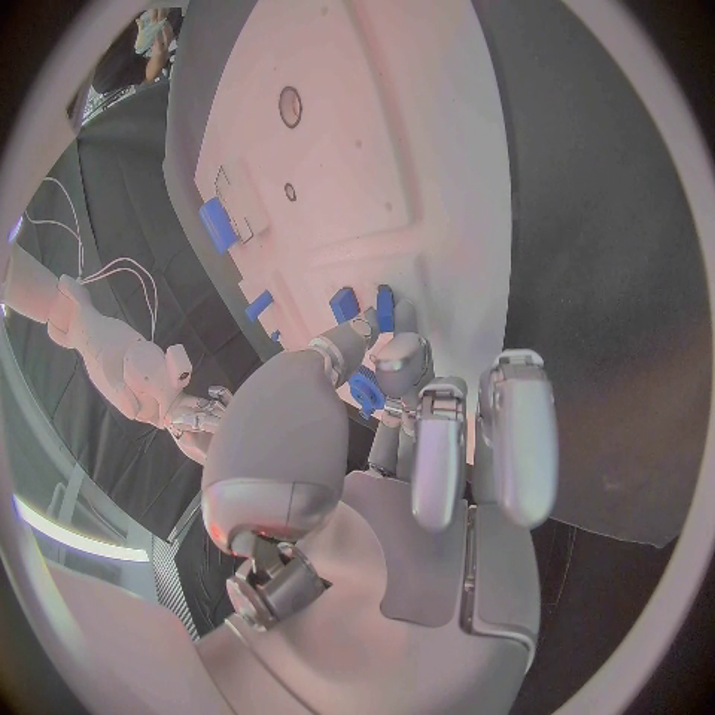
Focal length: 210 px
delta depth pixel (429, 248) vs pixel (447, 183)?
[A] 1.3 cm
[B] 2.6 cm
[C] 0.6 cm
B
Out of pixel (471, 337) and pixel (498, 225), which is closer in?
[A] pixel (498, 225)
[B] pixel (471, 337)
A
distance pixel (388, 228) and pixel (471, 337)
[A] 7.7 cm
[B] 4.0 cm
[C] 15.1 cm
[D] 29.6 cm
A
closer to camera: pixel (385, 198) or pixel (379, 291)?
[A] pixel (385, 198)
[B] pixel (379, 291)
A
Could you estimate how far pixel (388, 228) is from the camera?
[A] 6.2 cm
[B] 10.5 cm
[C] 17.8 cm
B
